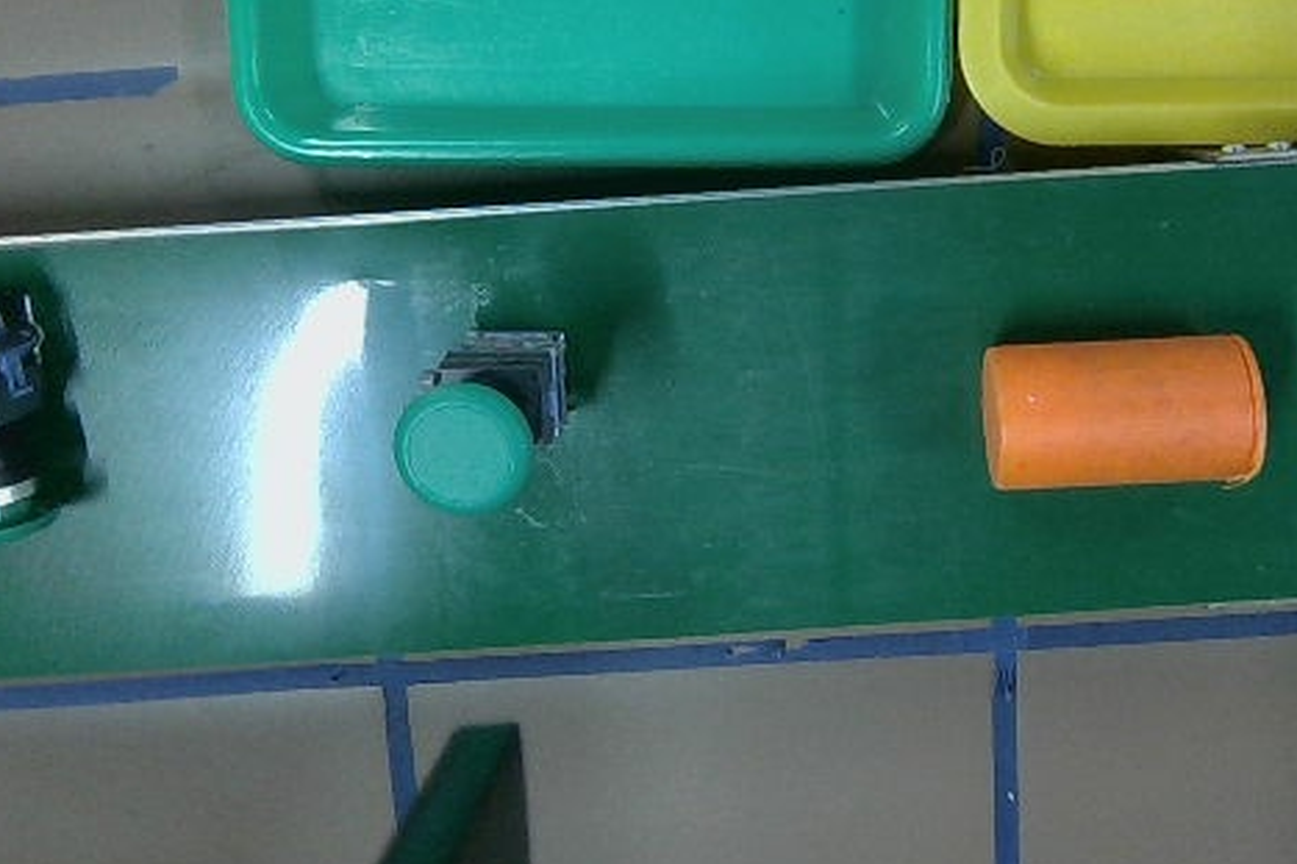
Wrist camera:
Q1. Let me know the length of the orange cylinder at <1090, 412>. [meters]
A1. In real life, the orange cylinder at <1090, 412> is about 0.086 m long.

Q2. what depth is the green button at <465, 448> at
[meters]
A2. The camera is separated from the green button at <465, 448> by 0.356 m.

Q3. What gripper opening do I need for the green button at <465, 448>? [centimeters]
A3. The true width of the green button at <465, 448> is 3.7 cm.

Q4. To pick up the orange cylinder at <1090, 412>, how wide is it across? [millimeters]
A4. The orange cylinder at <1090, 412> has a width of 44 mm.

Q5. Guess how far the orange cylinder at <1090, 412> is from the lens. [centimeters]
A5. The distance from the camera to the orange cylinder at <1090, 412> is 40.0 cm.

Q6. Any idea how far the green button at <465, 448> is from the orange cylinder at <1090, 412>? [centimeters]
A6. The real-world distance between the green button at <465, 448> and the orange cylinder at <1090, 412> is approximately 18.7 cm.

